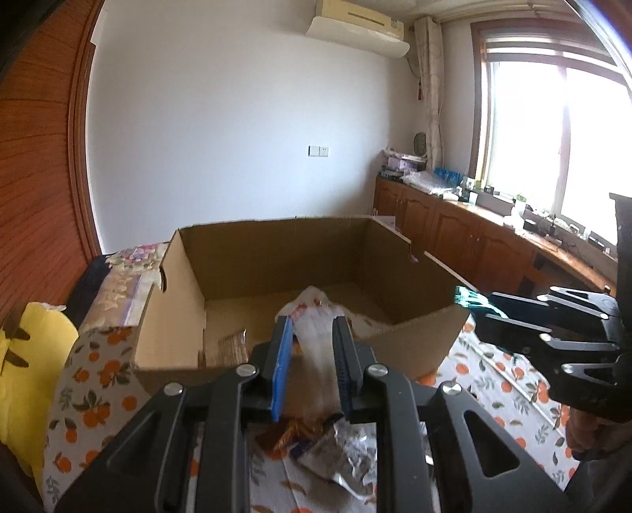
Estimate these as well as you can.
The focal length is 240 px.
1. What's the length of the vector from pixel column 204, row 171 to pixel column 202, row 360 in mm?
around 1748 millimetres
2. the depth at pixel column 386, row 114 in mm?
around 1867 millimetres
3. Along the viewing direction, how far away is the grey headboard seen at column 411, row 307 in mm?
no grey headboard in this image
